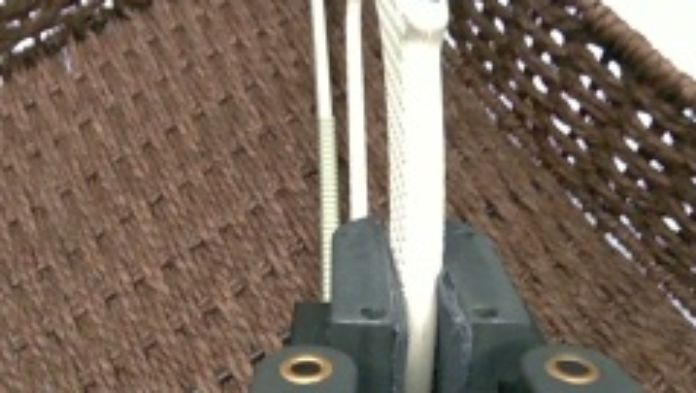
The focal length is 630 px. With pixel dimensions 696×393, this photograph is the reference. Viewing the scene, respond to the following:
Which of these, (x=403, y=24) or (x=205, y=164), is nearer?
(x=403, y=24)

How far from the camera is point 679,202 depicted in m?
0.182

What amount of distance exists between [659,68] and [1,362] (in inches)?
8.92

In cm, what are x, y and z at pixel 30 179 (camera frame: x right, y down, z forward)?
(-12.7, -0.7, 25.0)

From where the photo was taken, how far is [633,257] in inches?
8.21

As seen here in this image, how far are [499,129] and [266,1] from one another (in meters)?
0.121

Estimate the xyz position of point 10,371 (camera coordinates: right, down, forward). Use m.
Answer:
(-0.117, 0.060, 0.211)

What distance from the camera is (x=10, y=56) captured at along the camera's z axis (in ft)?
0.905

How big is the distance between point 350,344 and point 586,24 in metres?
0.143

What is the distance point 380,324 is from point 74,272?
0.600 feet

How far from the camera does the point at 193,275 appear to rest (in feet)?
0.734

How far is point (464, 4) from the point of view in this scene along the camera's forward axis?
0.233 meters

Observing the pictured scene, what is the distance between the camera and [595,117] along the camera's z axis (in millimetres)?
196

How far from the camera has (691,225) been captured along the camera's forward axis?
0.596 feet

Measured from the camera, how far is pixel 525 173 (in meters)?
0.231

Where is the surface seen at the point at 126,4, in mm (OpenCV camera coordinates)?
(-101, -87, 290)

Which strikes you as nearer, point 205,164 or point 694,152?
point 694,152

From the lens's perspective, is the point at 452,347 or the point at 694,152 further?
the point at 694,152

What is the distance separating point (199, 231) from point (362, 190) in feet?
0.203

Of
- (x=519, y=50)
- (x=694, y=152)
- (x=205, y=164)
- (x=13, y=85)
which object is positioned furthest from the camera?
(x=13, y=85)

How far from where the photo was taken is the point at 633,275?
207 mm

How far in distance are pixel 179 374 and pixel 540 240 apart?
5.13 inches

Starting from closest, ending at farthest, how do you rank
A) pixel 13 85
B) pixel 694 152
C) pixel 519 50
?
pixel 694 152 → pixel 519 50 → pixel 13 85
